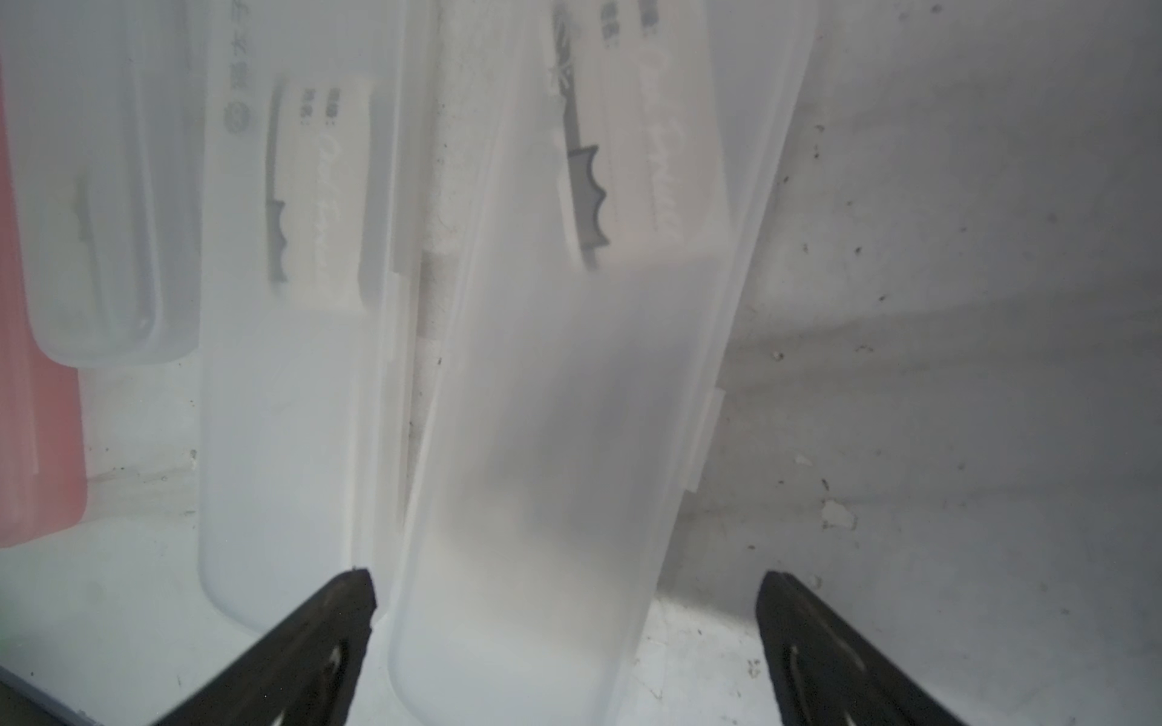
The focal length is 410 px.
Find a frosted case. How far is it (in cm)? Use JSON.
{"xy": [651, 99], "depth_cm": 11.0}
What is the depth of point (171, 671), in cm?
17.5
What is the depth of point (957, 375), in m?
0.100
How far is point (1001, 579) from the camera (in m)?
0.100
